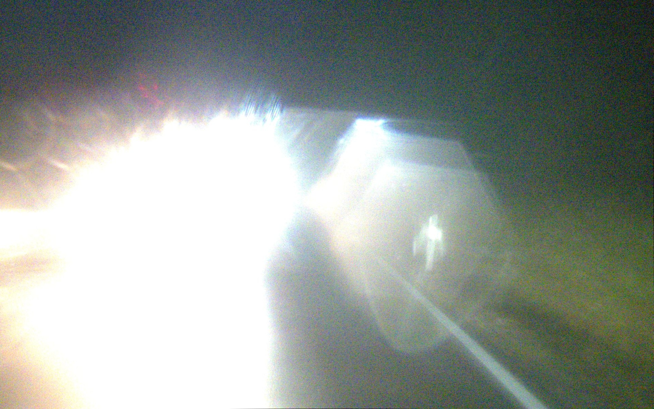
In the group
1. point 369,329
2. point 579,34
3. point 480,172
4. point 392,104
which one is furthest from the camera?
point 392,104

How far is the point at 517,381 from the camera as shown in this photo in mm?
9096

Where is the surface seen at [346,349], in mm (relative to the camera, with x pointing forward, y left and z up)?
(10922, -204, -1384)

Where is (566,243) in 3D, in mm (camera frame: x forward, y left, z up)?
(19753, -4099, -731)

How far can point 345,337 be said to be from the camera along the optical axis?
37.6 ft

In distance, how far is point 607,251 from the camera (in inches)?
655

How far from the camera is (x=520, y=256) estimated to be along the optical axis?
68.8ft

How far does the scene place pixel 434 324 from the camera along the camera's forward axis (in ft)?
42.4

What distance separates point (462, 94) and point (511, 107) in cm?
1114

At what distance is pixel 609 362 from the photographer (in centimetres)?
1021

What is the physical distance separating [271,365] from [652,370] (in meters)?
3.32

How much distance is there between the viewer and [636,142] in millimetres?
25216

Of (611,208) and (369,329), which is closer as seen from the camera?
(369,329)

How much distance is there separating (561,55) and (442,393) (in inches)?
938

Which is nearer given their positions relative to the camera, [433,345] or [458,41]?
[433,345]

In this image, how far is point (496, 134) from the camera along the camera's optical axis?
117 feet

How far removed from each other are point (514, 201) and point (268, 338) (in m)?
16.8

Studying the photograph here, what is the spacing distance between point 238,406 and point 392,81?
158 feet

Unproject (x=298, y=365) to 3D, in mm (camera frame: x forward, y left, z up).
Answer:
(9767, 223, -1374)

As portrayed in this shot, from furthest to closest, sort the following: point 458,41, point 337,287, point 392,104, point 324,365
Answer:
1. point 392,104
2. point 458,41
3. point 337,287
4. point 324,365

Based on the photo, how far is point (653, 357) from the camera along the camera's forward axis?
1069cm

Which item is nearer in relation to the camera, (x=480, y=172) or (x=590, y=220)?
(x=590, y=220)

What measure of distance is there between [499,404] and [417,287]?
9246mm
